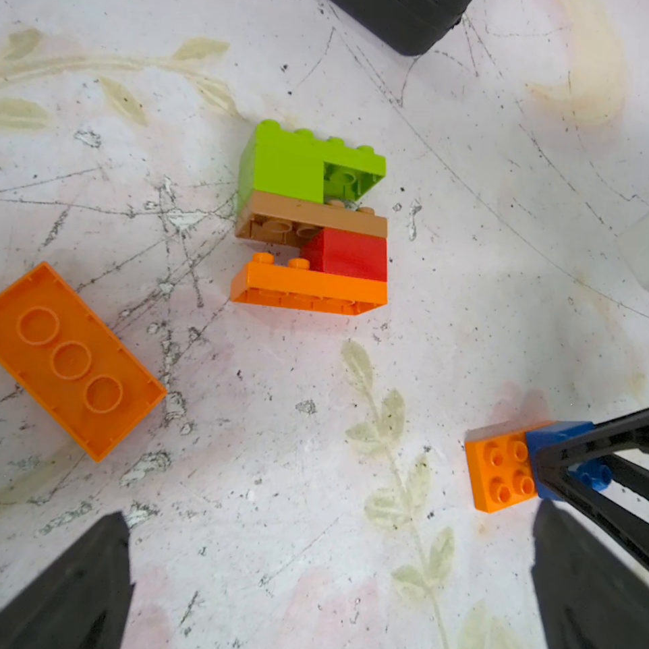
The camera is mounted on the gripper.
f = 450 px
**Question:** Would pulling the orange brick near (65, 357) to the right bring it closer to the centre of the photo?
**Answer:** yes

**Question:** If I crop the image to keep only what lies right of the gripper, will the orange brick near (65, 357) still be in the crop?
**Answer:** no

